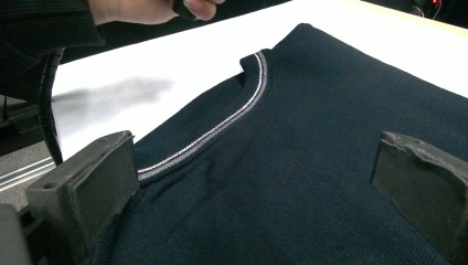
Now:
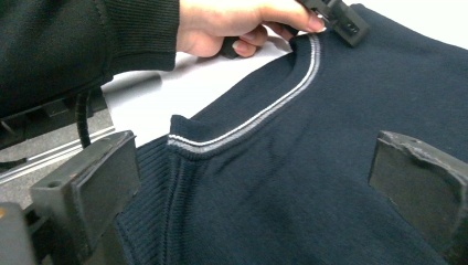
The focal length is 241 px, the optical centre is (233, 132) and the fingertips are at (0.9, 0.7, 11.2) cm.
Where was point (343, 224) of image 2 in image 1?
[268, 247]
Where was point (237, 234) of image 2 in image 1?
[165, 263]
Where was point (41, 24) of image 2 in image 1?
out of view
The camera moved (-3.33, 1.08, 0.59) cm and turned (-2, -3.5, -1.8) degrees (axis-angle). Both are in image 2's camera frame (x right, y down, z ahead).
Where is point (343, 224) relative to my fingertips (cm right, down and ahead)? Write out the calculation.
Match in image 1: (268, 247)
Lens distortion: small
Without the rotation = (268, 247) rotated by (2, 3.5, 1.8) degrees = (279, 239)
Parallax in x = 279 - 343 = -64 px
Pixels from centre = 279 - 233 = 46 px
Depth = (focal length * move right - pixels from centre * move ahead) / parallax = (241 * (-3.33) - 46 * 0.59) / (-64) = (-802.53 - 27.14) / (-64) = -829.67 / (-64) = 13.0 cm
Right of the camera = (x - centre x) * depth / focal length = (343 - 233) * 13.0 / 241 = 5.9 cm
Down from the camera = (y - centre y) * depth / focal length = (224 - 132) * 13.0 / 241 = 5.0 cm
From the fingertips = (right, down, depth) - fingertips = (5.9, 5.0, 13.0) - (0.9, 0.7, 11.2) = (5.0, 4.3, 1.8) cm
Between the fingers? no
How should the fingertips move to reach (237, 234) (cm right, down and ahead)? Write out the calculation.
Match in image 1: (165, 263)
Lens distortion: small
Without the rotation = (165, 263) rotated by (2, 3.5, 1.8) degrees = (178, 249)
Parallax in x = 178 - 237 = -59 px
Pixels from centre = 178 - 233 = -55 px
Depth = (focal length * move right - pixels from centre * move ahead) / parallax = (241 * (-3.33) - (-55) * 0.59) / (-59) = (-802.53 - (-32.45)) / (-59) = -770.08 / (-59) = 13.1 cm
Right of the camera = (x - centre x) * depth / focal length = (237 - 233) * 13.1 / 241 = 0.2 cm
Down from the camera = (y - centre y) * depth / focal length = (234 - 132) * 13.1 / 241 = 5.5 cm
From the fingertips = (right, down, depth) - fingertips = (0.2, 5.5, 13.1) - (0.9, 0.7, 11.2) = (-0.7, 4.8, 1.9) cm
Between the fingers? no
